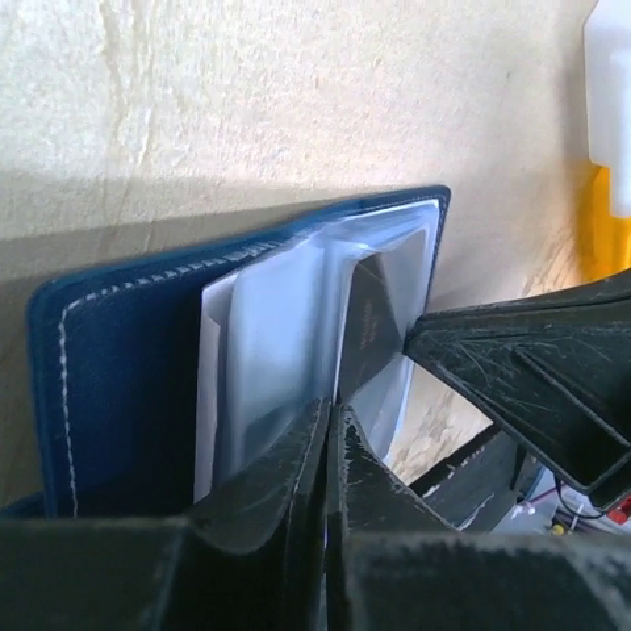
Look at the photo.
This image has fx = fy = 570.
| end effector approach offset of the dark card at column 373, row 338 | 33 mm. |
| the navy-blue folding card holder at column 113, row 316 lateral side vs the fingertips | Left. |
| the navy-blue folding card holder at column 113, row 316 camera range | 111 mm. |
| the dark card at column 373, row 338 lateral side vs the fingertips | Right. |
